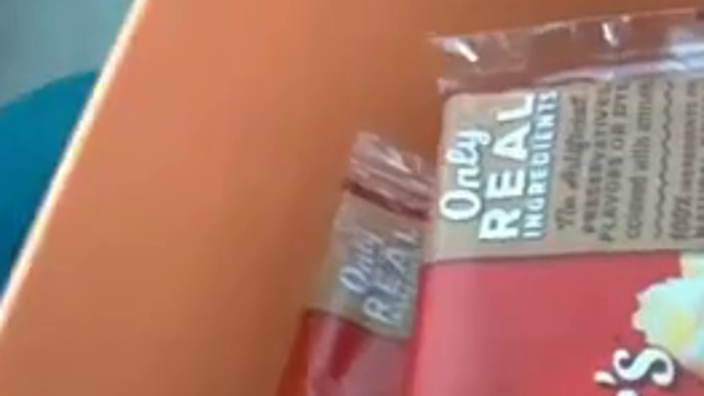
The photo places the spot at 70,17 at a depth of 1911 mm.
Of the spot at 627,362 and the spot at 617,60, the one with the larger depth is the spot at 617,60.
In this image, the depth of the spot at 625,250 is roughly 114 mm.
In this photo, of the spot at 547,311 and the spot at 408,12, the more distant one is the spot at 408,12.
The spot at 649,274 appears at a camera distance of 112 mm.
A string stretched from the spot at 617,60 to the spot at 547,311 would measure 46 mm.
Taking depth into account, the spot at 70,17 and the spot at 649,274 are 1954 mm apart.
